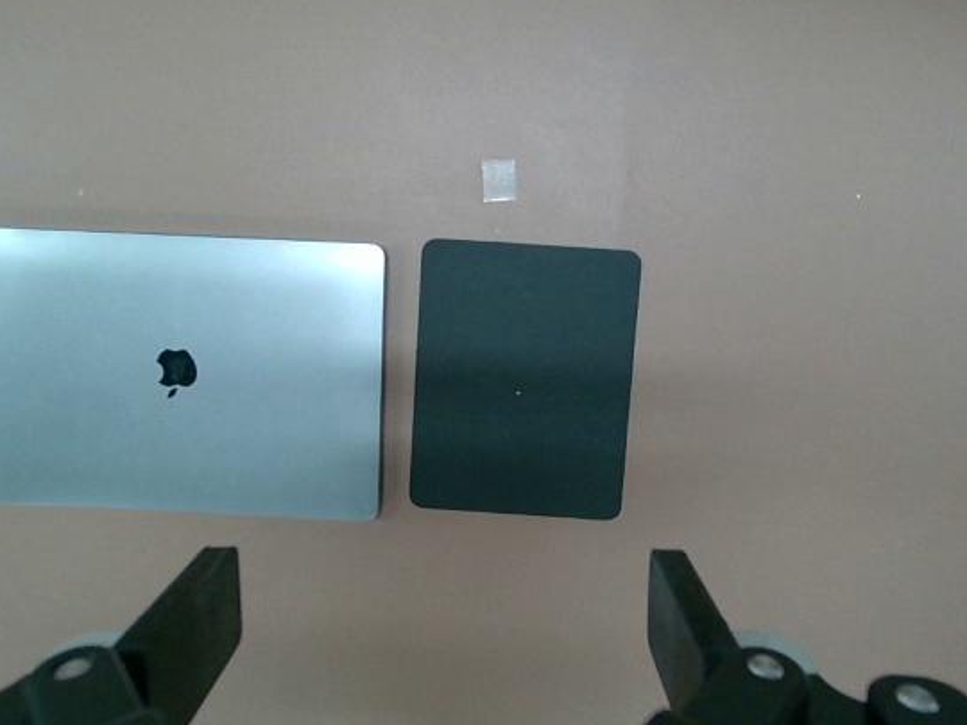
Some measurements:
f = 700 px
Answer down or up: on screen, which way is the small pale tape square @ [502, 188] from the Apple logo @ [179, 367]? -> up
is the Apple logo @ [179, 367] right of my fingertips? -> No.
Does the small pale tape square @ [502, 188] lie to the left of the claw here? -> No.
